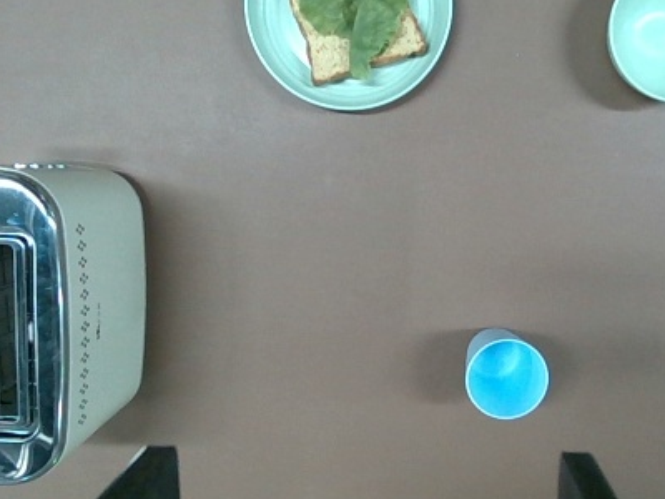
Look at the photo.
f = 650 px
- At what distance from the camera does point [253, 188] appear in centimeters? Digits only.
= 67.3
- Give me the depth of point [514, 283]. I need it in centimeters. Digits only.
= 65.5
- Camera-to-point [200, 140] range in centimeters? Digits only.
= 67.2
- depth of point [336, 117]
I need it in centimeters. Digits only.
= 65.5
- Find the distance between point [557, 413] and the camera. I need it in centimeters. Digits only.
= 66.6
